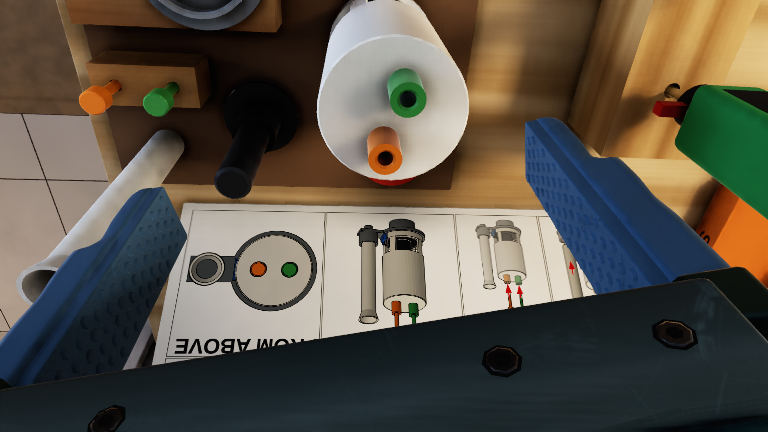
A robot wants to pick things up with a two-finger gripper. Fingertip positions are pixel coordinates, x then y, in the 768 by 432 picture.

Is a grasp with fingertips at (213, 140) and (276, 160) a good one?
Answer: Yes

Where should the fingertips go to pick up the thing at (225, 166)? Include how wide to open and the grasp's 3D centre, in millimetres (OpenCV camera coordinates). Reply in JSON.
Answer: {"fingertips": [[211, 144], [275, 171]], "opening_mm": 45, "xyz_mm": [-94, -39, 324]}

